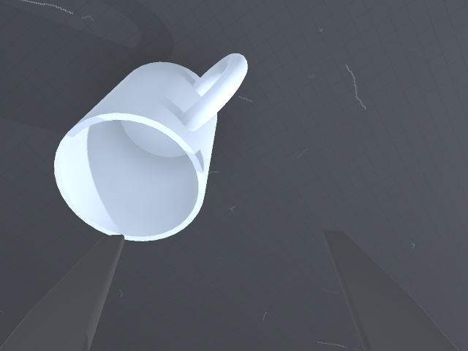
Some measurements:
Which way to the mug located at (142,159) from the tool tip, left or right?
Left.

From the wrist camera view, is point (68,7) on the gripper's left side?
Yep.

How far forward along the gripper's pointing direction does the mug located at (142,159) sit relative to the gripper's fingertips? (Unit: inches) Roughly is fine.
4 inches.

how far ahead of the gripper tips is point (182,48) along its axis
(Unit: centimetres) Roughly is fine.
12 centimetres.

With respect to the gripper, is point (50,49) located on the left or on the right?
Left.

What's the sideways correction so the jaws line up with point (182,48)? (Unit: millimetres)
Left: 25 millimetres.

